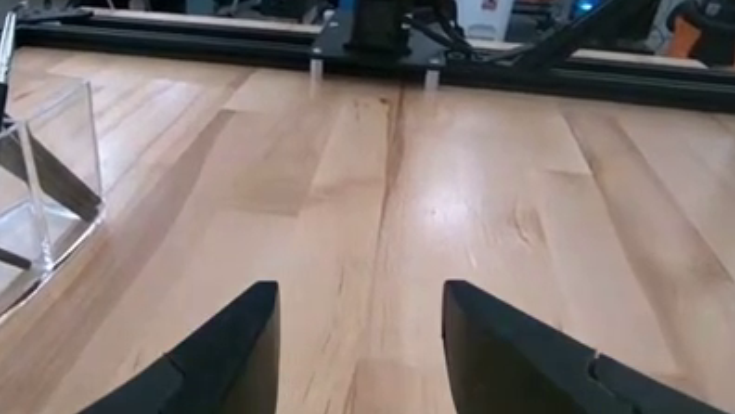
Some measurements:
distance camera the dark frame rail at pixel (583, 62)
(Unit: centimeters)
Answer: 59.8cm
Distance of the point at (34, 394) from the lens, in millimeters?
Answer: 216mm
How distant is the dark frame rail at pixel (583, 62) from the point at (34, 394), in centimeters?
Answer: 54.8cm
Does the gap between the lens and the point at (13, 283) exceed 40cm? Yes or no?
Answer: no
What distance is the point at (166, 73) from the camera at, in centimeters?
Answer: 54.2cm
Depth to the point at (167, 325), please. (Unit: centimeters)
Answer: 25.4cm
